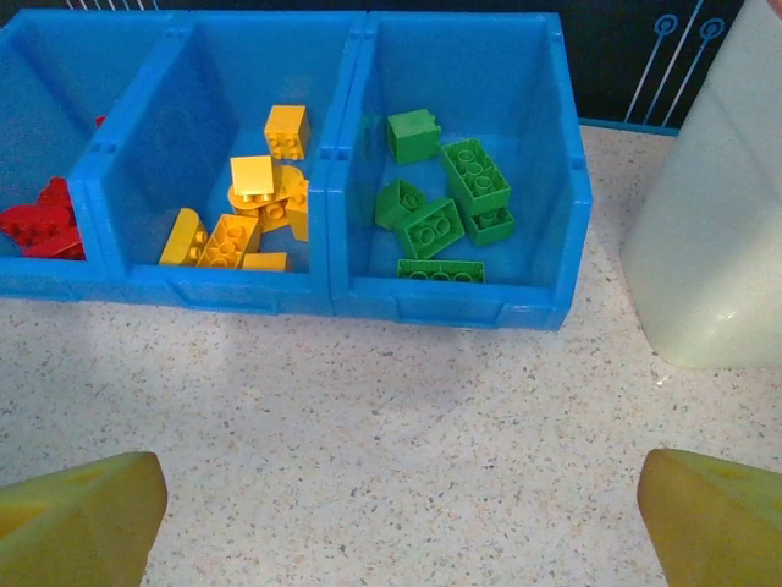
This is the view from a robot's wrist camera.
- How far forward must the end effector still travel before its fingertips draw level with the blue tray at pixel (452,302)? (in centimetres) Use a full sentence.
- Ignoring sideways offset, the blue tray at pixel (452,302) is ahead of the fingertips along the gripper's pointing direction by 20.4 cm.
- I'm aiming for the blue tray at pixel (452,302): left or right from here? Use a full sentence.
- In the photo, the blue tray at pixel (452,302) is found to the right of the gripper.
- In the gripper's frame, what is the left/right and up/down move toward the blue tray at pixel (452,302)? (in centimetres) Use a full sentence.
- Move the gripper 3.6 cm to the right and 6.5 cm down.
